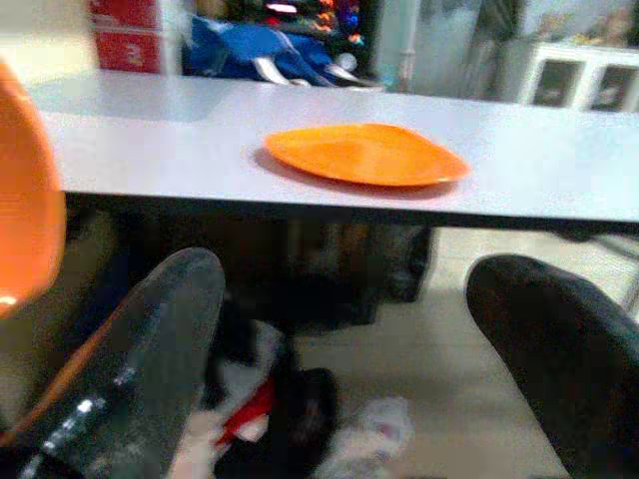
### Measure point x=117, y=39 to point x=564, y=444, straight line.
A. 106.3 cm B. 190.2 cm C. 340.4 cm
A

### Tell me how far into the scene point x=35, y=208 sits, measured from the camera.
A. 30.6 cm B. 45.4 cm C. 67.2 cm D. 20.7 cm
D

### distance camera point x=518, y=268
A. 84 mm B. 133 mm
A

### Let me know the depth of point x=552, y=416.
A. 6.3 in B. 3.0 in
B

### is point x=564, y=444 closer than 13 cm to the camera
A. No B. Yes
B

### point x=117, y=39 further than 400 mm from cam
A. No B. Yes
B

